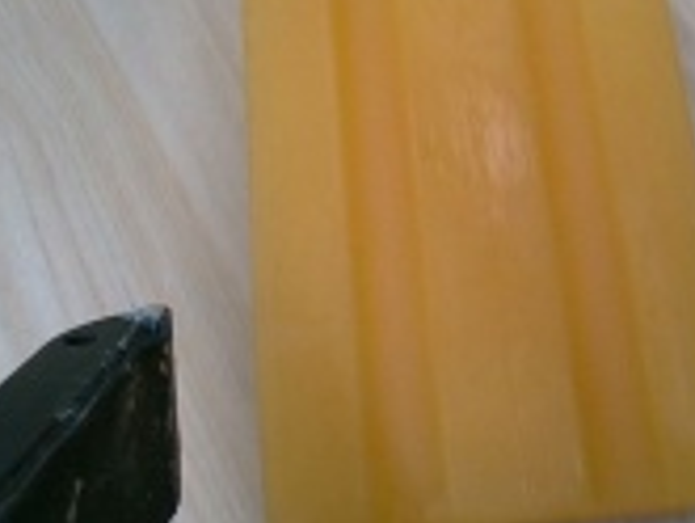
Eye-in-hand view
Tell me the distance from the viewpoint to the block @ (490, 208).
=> 139 millimetres
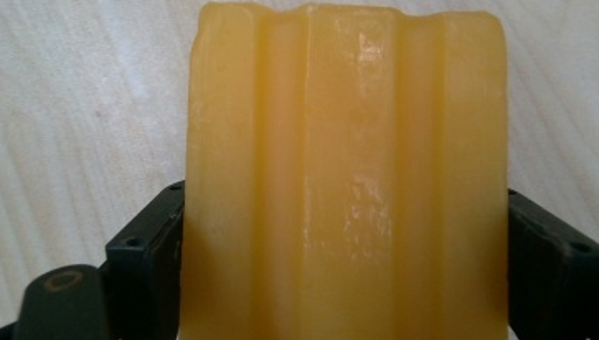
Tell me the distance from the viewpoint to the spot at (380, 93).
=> 75 millimetres
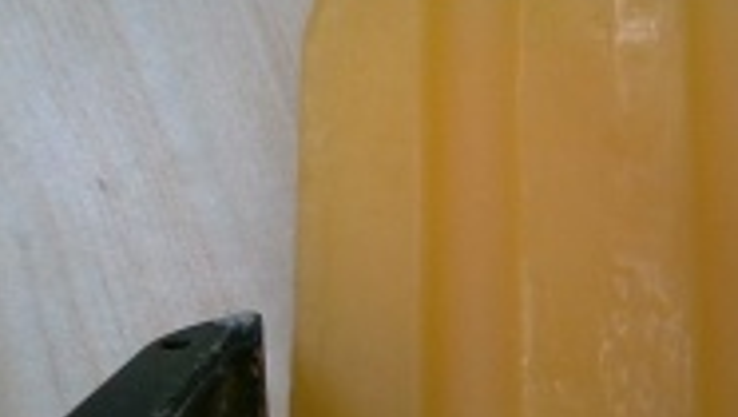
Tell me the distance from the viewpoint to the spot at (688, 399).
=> 87 millimetres
